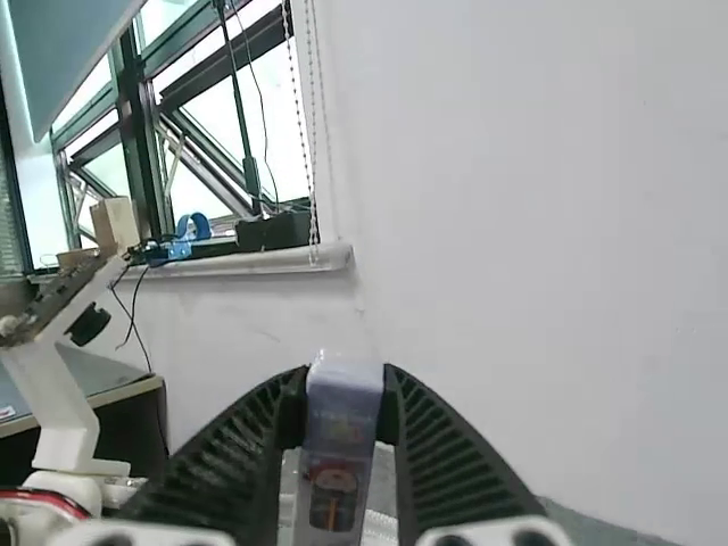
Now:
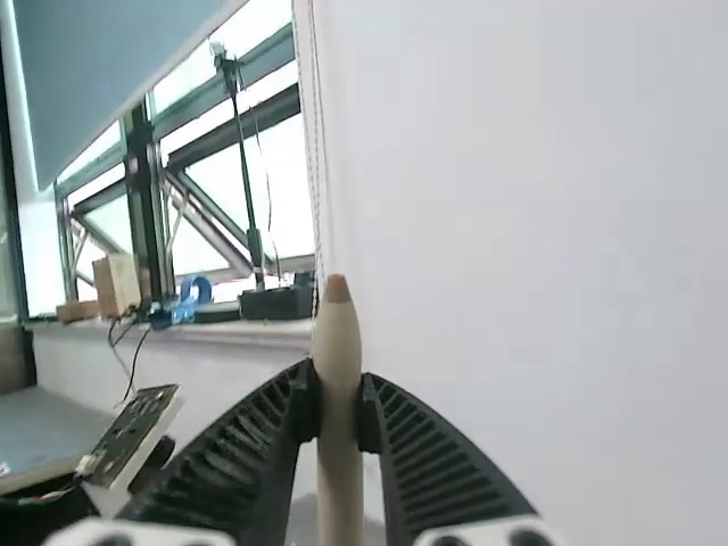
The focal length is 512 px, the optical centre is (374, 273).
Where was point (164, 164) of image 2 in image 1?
[157, 103]
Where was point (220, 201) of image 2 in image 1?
[215, 140]
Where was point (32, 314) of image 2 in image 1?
[36, 267]
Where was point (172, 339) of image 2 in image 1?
[170, 276]
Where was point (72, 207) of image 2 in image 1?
[69, 159]
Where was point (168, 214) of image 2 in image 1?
[165, 157]
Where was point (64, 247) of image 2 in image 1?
[65, 201]
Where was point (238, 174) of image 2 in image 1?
[232, 108]
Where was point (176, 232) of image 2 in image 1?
[174, 176]
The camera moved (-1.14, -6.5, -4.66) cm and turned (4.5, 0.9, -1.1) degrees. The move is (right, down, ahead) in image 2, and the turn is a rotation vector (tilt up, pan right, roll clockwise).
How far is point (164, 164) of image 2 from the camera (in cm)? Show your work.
Match in image 1: (157, 103)
Lens distortion: small
Without the rotation = (157, 103) rotated by (-4.5, -0.9, 1.1) degrees = (155, 142)
Shift in y = 142 - 164 = -22 px
Pixels from centre = 142 - 273 = -131 px
Depth = (focal length * move down - pixels from centre * move ahead) / shift = (512 * (-6.5) - (-131) * (-4.66)) / (-22) = (-3328 - 610.46) / (-22) = -3938.46 / (-22) = 179.0 cm
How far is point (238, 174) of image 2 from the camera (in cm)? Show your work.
Match in image 1: (232, 108)
Lens distortion: small
Without the rotation = (232, 108) rotated by (-4.5, -0.9, 1.1) degrees = (229, 148)
Shift in y = 148 - 174 = -26 px
Pixels from centre = 148 - 273 = -125 px
Depth = (focal length * move down - pixels from centre * move ahead) / shift = (512 * (-6.5) - (-125) * (-4.66)) / (-26) = (-3328 - 582.5) / (-26) = -3910.5 / (-26) = 150.4 cm
